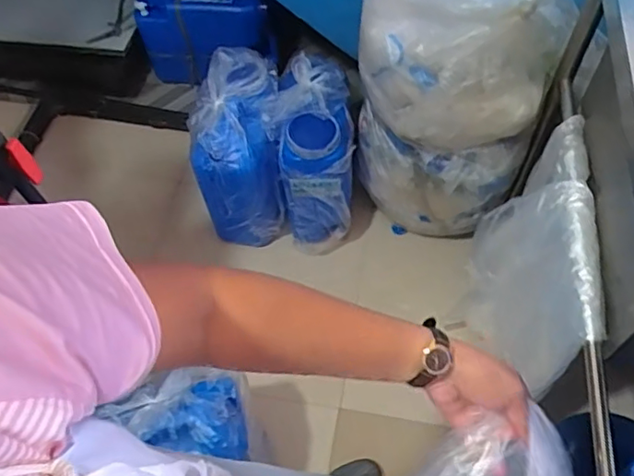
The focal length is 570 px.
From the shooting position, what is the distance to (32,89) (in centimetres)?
209.4

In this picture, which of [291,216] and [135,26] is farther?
[135,26]

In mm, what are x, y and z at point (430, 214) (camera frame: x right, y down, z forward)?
(298, -62, 1500)

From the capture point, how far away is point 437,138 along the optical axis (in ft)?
3.95

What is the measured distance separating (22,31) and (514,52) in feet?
6.61

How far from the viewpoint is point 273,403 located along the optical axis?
4.827 ft

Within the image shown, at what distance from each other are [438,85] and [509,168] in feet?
0.94

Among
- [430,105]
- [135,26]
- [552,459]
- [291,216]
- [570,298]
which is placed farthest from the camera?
[135,26]

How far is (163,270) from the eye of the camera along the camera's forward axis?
43.3 cm

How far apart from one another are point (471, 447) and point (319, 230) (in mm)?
1148

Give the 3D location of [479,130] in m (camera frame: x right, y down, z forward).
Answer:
(0.332, -0.219, 1.168)

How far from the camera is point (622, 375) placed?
4.563 feet

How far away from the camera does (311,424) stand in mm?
1453

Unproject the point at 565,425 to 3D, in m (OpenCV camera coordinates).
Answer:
(0.455, 0.344, 1.050)

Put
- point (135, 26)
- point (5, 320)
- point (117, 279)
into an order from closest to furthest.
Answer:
point (5, 320) → point (117, 279) → point (135, 26)

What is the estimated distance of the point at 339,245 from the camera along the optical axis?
5.488 ft

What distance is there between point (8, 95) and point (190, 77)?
27.95 inches

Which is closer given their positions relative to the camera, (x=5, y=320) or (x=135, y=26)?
(x=5, y=320)

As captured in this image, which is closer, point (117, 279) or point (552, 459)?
point (117, 279)

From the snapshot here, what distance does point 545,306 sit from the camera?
1021 mm

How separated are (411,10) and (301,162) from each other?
43.9cm

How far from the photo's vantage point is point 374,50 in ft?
3.91

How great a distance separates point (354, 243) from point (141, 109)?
2.942 feet
